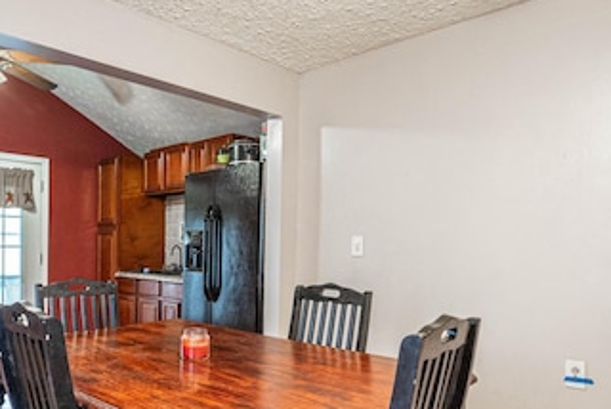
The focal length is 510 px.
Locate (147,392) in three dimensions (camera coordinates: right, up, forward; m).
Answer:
(-0.44, -0.52, 1.32)

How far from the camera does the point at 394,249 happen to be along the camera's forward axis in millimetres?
3017

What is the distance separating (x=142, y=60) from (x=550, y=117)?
204 centimetres

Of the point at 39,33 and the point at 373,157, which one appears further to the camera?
the point at 373,157

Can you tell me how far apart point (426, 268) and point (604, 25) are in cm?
138

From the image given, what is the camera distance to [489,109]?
9.04 ft

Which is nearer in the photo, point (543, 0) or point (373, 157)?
point (543, 0)

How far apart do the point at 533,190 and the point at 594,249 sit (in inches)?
15.0

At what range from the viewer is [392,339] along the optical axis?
9.77 ft

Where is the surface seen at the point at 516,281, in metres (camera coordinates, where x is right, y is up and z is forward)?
(1.03, -0.40, 2.60)

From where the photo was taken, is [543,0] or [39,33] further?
[543,0]

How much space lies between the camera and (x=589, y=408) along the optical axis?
2361mm

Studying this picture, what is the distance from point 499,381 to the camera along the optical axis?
260 centimetres

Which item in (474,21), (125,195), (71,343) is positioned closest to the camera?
(71,343)

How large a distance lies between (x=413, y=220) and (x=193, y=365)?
1.69 m

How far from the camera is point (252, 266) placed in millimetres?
3523

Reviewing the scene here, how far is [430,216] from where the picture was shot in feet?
9.51

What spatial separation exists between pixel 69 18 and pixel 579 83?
237cm

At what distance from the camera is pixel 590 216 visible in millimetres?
2435

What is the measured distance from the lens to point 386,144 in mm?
3120

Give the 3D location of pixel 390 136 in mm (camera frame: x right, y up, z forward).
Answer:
(482, 383, 3108)

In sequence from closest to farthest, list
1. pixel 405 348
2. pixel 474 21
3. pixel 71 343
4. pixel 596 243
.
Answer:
pixel 405 348 → pixel 71 343 → pixel 596 243 → pixel 474 21

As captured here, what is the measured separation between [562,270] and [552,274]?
0.04 m
